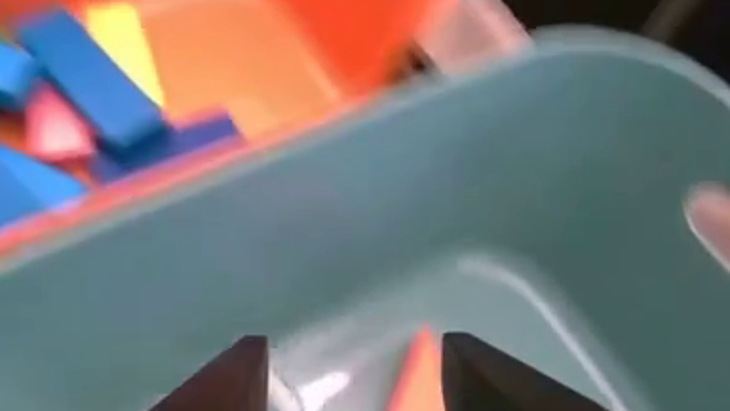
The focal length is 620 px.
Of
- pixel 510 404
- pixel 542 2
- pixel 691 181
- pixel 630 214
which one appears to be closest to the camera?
pixel 510 404

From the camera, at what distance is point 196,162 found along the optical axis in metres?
0.276

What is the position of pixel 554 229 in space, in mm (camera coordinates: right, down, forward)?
(77, 10, 263)

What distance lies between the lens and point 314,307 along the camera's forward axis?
0.820ft

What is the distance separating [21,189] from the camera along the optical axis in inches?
9.65

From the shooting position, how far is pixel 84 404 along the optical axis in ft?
0.659

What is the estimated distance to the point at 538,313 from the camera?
0.929ft

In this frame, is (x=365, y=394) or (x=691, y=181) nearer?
(x=691, y=181)

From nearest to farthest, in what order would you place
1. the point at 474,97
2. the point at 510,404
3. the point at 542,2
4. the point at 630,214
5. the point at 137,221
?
the point at 510,404
the point at 137,221
the point at 474,97
the point at 630,214
the point at 542,2

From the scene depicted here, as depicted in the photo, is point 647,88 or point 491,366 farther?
point 647,88

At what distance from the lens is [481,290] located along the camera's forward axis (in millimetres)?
285

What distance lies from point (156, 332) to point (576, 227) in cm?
16.7

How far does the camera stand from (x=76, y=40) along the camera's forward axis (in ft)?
0.933

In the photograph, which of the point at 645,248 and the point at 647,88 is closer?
the point at 647,88

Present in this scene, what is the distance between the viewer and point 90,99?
0.271 m

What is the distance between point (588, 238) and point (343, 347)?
10.8cm

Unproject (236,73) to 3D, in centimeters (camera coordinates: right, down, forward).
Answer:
(-6.8, -7.0, 32.8)

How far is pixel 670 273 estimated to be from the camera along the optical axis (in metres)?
0.235

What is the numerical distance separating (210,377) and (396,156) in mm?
123

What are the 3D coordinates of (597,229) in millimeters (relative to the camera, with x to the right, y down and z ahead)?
(90, 10, 251)

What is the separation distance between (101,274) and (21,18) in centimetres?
22.2

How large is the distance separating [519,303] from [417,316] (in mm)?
48

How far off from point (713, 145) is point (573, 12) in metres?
1.201
